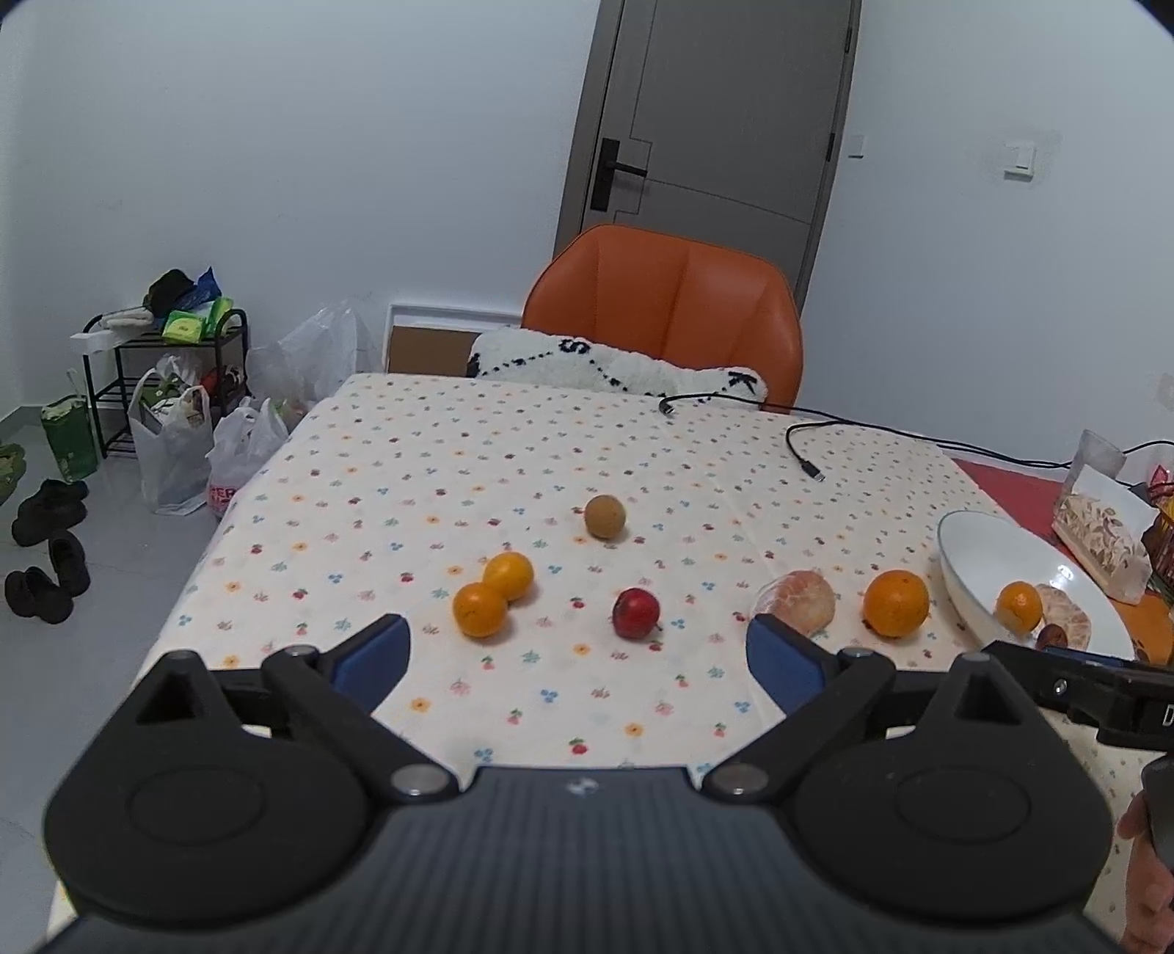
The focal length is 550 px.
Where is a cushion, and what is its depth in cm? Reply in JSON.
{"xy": [617, 368], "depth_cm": 84.2}
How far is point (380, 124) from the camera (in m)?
1.289
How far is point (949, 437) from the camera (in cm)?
109.8
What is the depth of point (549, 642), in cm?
25.1
